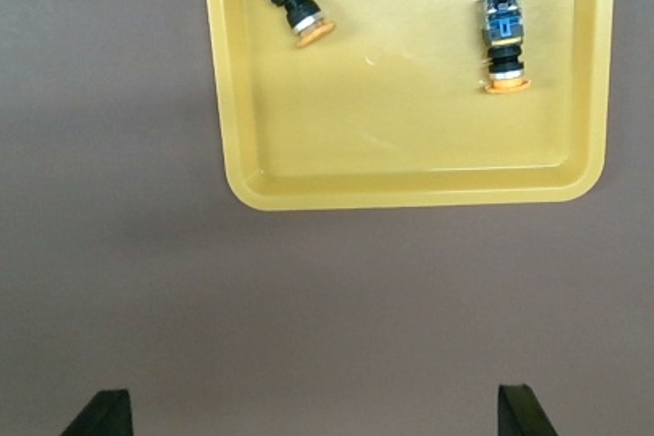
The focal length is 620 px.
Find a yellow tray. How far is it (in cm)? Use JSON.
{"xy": [399, 170], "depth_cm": 57.4}
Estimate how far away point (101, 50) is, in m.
0.561
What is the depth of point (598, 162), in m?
0.536
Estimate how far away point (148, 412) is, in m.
0.663
